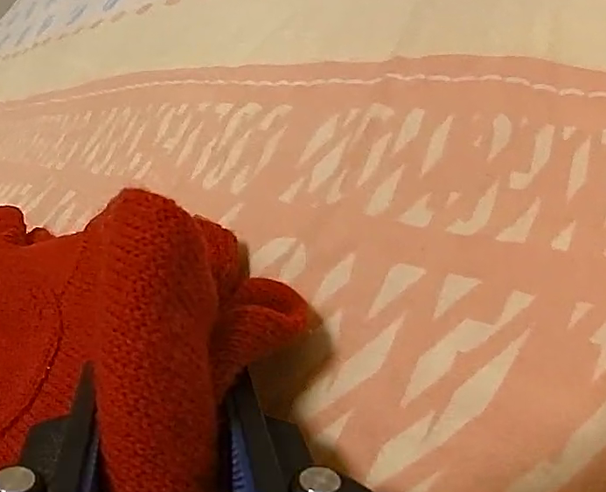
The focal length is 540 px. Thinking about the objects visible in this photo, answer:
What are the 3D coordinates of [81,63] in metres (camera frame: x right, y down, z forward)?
(-0.137, -0.119, 0.308)

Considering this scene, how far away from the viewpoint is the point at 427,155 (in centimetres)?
13.9

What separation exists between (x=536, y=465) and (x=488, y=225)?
5.5cm

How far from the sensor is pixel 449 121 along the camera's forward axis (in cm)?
14.1

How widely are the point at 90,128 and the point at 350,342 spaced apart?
190mm

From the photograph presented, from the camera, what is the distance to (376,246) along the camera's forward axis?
134 millimetres

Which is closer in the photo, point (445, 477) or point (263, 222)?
point (445, 477)

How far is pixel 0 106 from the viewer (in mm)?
371

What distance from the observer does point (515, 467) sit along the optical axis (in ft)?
0.297

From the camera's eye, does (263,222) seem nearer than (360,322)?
No

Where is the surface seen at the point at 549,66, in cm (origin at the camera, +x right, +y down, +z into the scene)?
(7.1, -4.7, 13.2)

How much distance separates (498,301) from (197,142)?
0.419ft

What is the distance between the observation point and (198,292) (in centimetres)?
9.7

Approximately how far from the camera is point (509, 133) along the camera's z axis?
0.425 feet

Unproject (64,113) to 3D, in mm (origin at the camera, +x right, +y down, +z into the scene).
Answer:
(-137, -79, 283)

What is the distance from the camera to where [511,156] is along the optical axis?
0.414 ft

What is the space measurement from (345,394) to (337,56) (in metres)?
0.116

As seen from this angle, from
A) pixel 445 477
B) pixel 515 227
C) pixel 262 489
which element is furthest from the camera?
pixel 515 227

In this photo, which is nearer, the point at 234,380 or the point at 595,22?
the point at 234,380

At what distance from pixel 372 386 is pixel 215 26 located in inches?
7.37

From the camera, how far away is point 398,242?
13.1 centimetres

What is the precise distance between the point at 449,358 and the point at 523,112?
0.067 metres

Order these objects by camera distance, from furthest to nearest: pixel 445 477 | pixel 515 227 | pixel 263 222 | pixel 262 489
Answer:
pixel 263 222, pixel 515 227, pixel 445 477, pixel 262 489
